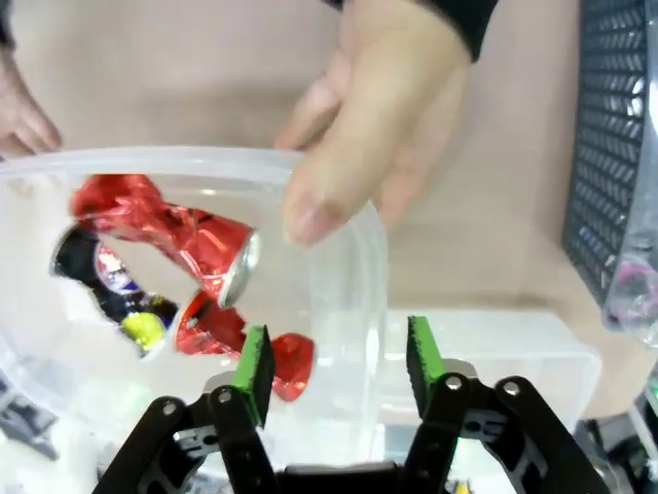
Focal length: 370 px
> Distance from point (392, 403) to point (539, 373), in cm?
20.4 cm.
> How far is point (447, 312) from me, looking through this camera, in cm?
40.0 cm.
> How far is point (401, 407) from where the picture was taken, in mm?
473 mm.
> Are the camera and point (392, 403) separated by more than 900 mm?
Nope.
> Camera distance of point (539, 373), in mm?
423 mm.
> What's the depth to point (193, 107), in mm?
335 mm.
